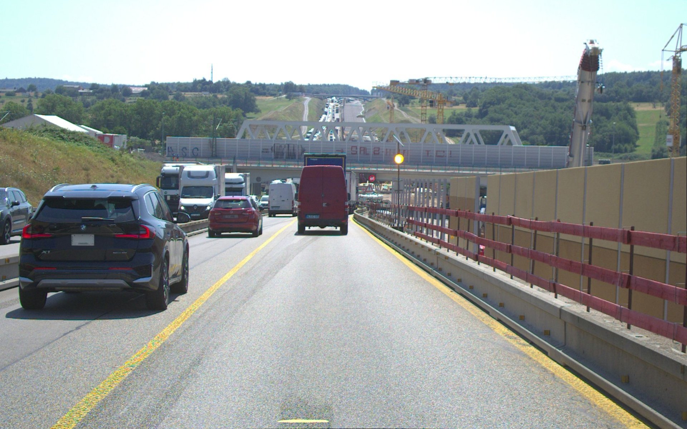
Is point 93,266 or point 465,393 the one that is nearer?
point 465,393

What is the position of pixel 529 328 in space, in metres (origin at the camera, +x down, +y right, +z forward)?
(1.27, 2.04, 13.25)

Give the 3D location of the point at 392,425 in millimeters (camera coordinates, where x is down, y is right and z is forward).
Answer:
(1405, 336, 8026)

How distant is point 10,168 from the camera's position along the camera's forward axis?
74.0 m

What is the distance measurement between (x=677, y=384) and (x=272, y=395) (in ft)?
9.98

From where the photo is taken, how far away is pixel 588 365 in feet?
33.6

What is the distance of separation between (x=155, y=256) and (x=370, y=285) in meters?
6.86

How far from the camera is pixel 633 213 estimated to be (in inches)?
1365

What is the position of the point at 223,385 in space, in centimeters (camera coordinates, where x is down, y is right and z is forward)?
(138, -93, 966)

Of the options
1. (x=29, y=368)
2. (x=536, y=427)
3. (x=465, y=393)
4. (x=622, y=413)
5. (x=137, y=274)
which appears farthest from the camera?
(x=137, y=274)

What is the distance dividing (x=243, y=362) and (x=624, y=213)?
2633 centimetres

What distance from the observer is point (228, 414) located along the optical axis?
8.43 m

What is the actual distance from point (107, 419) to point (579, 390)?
148 inches

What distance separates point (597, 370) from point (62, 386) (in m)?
4.25

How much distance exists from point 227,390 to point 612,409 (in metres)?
2.91

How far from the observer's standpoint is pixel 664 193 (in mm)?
31415

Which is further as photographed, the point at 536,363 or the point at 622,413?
the point at 536,363

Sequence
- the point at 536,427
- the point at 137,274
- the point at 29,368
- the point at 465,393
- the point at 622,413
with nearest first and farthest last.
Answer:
the point at 536,427
the point at 622,413
the point at 465,393
the point at 29,368
the point at 137,274

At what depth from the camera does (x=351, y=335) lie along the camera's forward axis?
1325cm

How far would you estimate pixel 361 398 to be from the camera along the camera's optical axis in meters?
9.20

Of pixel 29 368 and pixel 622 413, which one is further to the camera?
pixel 29 368

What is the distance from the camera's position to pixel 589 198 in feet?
133

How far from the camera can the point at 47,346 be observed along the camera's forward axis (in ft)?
39.4
